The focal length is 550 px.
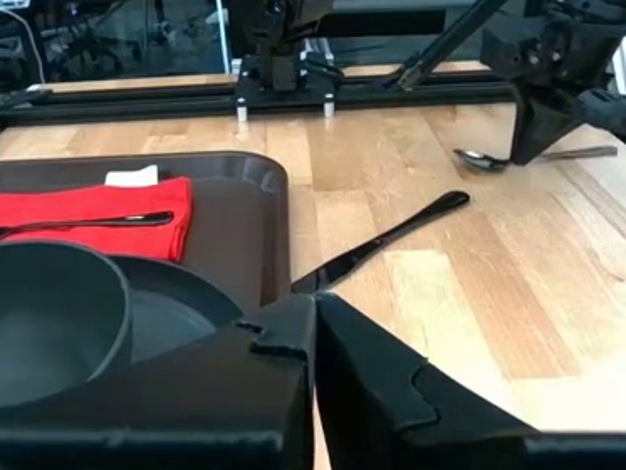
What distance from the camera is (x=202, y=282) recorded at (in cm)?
34.0

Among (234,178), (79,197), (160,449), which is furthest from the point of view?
(234,178)

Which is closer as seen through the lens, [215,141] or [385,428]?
[385,428]

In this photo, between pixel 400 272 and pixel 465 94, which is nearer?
pixel 400 272

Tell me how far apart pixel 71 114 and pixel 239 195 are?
0.315 m

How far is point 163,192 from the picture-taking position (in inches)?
18.62

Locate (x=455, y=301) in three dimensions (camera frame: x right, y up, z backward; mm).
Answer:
(96, -45, -384)

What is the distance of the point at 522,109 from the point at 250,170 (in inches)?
10.20

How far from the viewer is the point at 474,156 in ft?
1.837

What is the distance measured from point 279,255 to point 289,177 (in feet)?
0.521

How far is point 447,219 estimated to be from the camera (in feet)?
1.551

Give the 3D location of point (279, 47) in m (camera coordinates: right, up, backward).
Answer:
(-0.041, 0.222, -0.638)

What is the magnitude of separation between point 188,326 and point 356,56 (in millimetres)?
687

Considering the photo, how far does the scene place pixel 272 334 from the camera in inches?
2.92

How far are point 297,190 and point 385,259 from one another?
132mm

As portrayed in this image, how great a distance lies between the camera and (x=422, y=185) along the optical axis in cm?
52.2

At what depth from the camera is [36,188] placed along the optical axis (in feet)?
1.668

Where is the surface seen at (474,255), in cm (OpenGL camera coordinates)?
(12.1, -1.6, -42.8)

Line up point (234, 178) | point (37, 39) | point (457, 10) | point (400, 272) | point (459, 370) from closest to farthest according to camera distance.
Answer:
point (459, 370) < point (400, 272) < point (234, 178) < point (457, 10) < point (37, 39)

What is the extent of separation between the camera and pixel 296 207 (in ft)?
1.610

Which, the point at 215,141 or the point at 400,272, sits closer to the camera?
the point at 400,272

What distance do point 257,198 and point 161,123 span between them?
0.244 meters

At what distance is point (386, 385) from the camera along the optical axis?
70mm
